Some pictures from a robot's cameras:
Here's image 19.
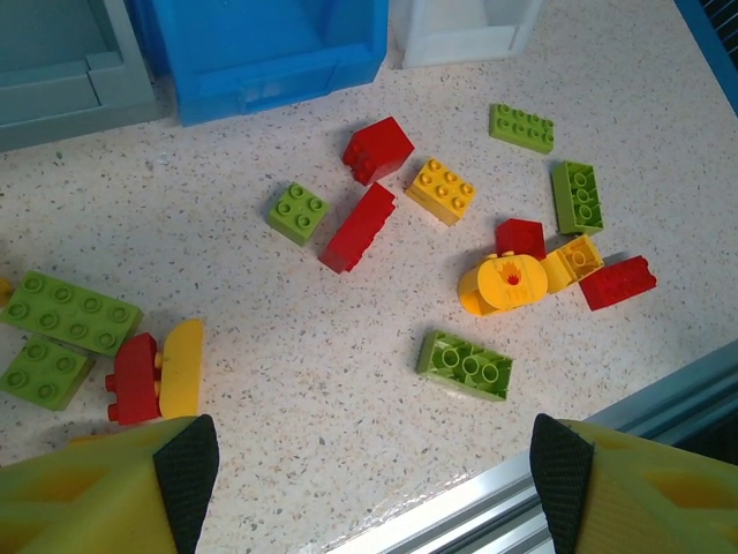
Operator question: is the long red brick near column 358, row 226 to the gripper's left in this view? yes
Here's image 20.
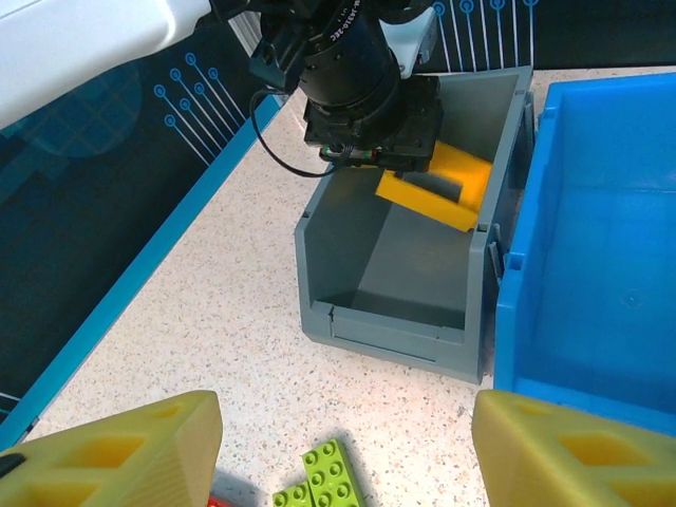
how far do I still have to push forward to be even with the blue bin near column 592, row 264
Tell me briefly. 23.8 centimeters forward.
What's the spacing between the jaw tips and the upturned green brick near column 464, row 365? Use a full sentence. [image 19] The upturned green brick near column 464, row 365 is 24.7 centimeters away.
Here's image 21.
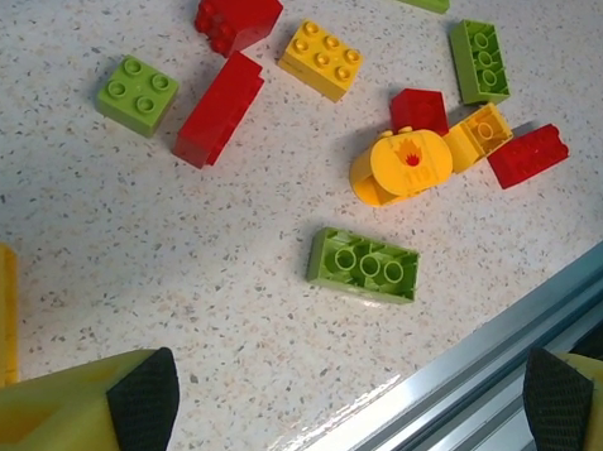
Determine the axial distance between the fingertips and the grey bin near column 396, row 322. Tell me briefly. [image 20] The grey bin near column 396, row 322: 19.7 centimeters.
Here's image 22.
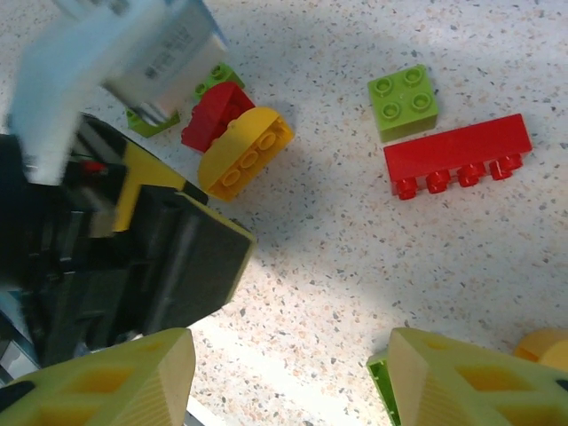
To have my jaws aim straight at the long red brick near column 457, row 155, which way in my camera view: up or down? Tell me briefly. Move up in the image.
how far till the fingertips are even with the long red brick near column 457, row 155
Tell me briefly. 9.3 centimeters more.
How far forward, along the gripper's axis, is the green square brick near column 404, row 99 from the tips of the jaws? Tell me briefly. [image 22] 13.1 centimeters ahead.
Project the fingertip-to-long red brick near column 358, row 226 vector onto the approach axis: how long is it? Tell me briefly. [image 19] The long red brick near column 358, row 226: 22.5 centimeters.
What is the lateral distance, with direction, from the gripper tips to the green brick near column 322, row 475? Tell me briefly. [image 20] It's 1.5 centimeters left.
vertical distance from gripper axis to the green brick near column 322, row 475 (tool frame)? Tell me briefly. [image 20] Jog 21.6 centimeters down.
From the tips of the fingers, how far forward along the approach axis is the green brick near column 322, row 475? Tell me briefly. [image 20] Close to 14.0 centimeters.
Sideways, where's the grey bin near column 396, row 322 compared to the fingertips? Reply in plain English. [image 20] Roughly 4.2 centimeters right for the grey bin near column 396, row 322.
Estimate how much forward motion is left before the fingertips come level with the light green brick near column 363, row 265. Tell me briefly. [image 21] That'd be 18.3 centimeters.
